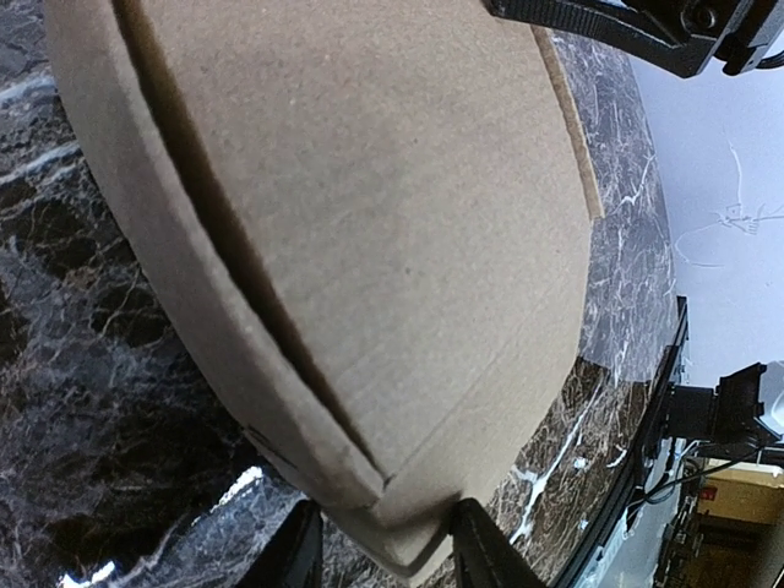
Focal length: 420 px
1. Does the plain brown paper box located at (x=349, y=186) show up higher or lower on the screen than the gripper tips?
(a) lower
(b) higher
b
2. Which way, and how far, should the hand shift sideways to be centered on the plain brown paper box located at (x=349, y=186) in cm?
Left 0.8 centimeters
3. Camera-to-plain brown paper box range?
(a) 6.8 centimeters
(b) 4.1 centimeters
a
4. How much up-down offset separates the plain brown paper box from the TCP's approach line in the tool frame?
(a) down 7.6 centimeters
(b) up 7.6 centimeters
b
